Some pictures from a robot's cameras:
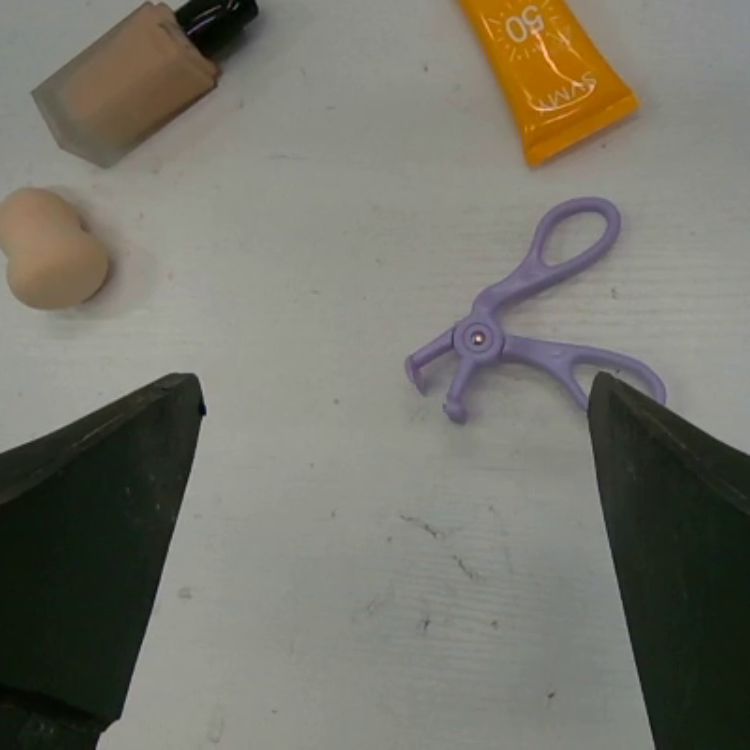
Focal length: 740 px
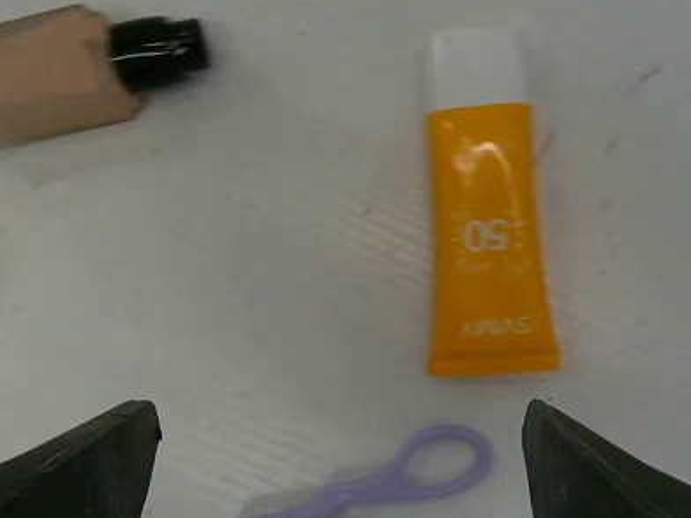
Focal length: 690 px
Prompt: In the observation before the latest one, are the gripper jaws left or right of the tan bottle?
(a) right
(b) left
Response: (a) right

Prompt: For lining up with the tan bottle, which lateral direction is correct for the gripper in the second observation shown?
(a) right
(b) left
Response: (b) left

